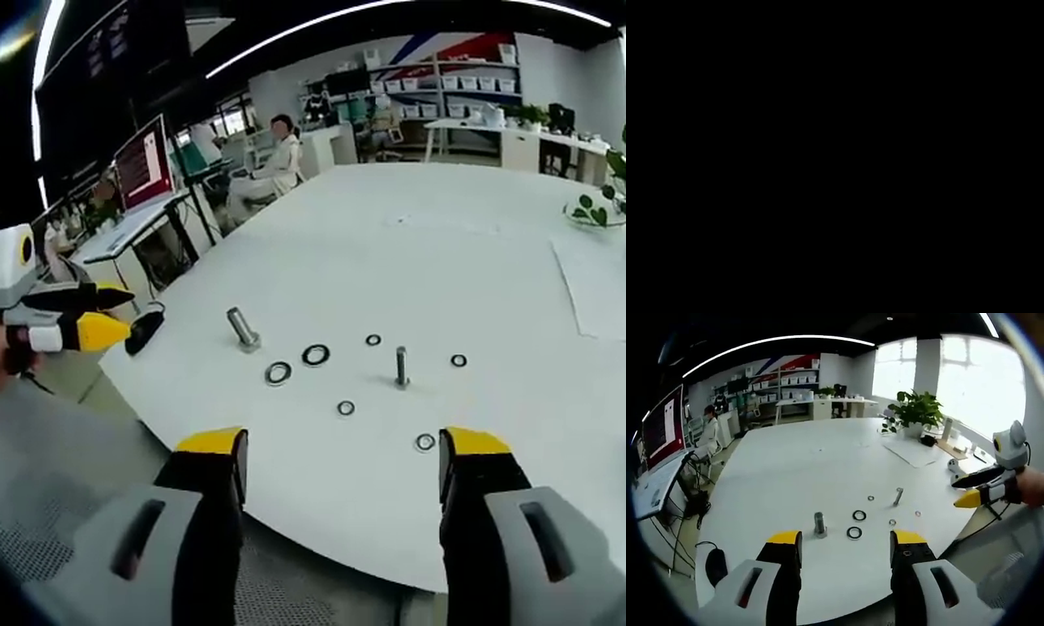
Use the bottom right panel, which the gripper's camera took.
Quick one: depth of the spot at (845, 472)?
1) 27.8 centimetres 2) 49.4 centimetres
2

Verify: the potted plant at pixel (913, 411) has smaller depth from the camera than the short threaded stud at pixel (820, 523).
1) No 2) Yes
1

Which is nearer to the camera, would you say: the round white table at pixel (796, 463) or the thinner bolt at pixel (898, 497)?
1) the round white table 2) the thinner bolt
2

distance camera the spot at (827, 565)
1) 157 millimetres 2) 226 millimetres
2

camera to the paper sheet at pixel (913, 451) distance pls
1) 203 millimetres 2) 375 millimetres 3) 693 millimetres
3

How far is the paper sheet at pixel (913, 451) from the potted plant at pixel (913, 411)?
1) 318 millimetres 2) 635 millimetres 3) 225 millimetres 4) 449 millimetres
1

